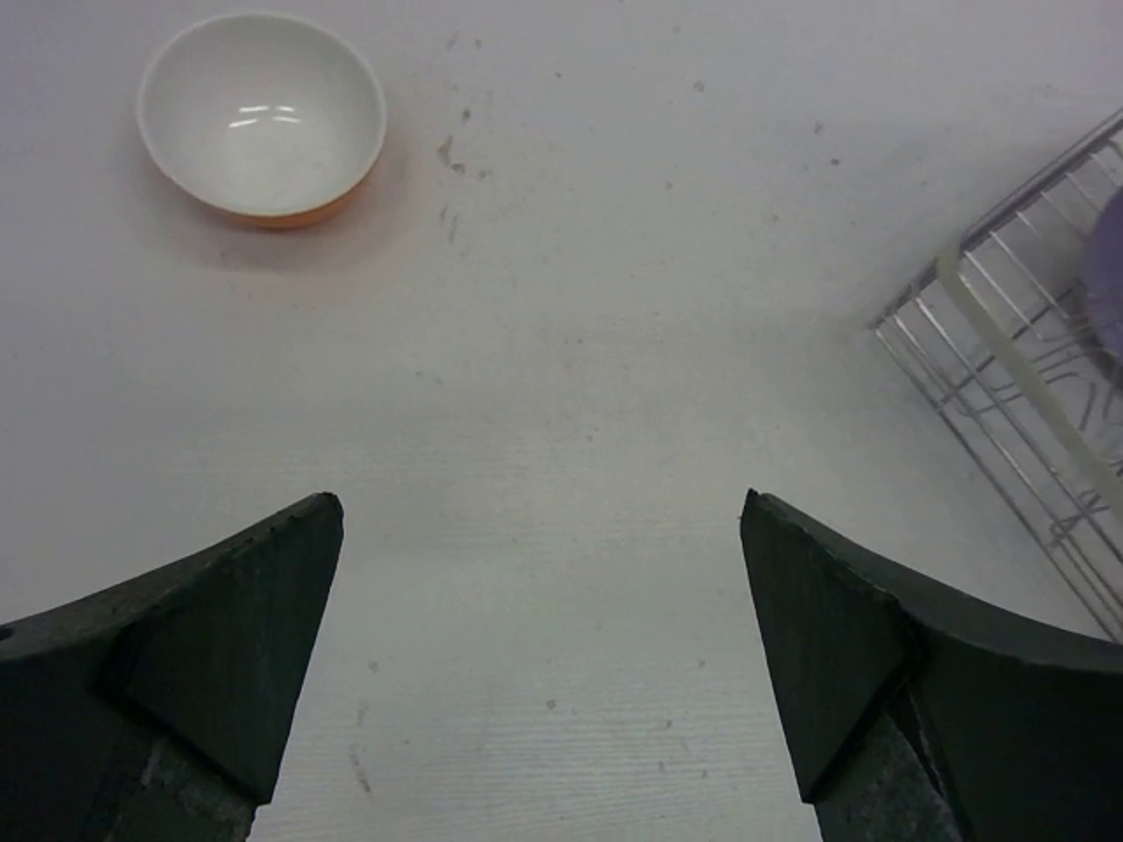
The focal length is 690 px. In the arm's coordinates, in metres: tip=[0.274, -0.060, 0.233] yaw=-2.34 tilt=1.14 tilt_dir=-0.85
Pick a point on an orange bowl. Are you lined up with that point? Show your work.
Orange bowl: at (262, 118)
Going straight down, the gripper lands at: (469, 593)
Error right in the image ≈ -0.129 m
Error up in the image ≈ 0.254 m
Image right, in the arm's axes = (cos(yaw), sin(yaw)) = (cos(-2.34), sin(-2.34)) = (-0.696, -0.718)
Image up, in the arm's axes = (-sin(yaw), cos(yaw)) = (0.718, -0.696)
Move = error right · image right + error up · image up = -0.129 · (-0.696, -0.718) + 0.254 · (0.718, -0.696) = (0.272, -0.084) m
Goal = tip + move = (0.274, -0.060) + (0.272, -0.084) = (0.546, -0.144) m
Length of the move = √(0.272² + (-0.084)²) = 0.285 m
Lined up (within 0.02 m)? 0.285 ≥ 0.02, so no
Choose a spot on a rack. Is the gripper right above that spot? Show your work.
Rack: at (1029, 378)
Going straight down, the gripper lands at: (469, 593)
Error right in the image ≈ 0.259 m
Error up in the image ≈ 0.099 m
Image right, in the arm's axes = (cos(yaw), sin(yaw)) = (cos(-2.34), sin(-2.34)) = (-0.696, -0.718)
Image up, in the arm's axes = (-sin(yaw), cos(yaw)) = (0.718, -0.696)
Move = error right · image right + error up · image up = 0.259 · (-0.696, -0.718) + 0.099 · (0.718, -0.696) = (-0.109, -0.255) m
Goal = tip + move = (0.274, -0.060) + (-0.109, -0.255) = (0.165, -0.315) m
Length of the move = √((-0.109)² + (-0.255)²) = 0.277 m
Lined up (within 0.02 m)? 0.277 ≥ 0.02, so no
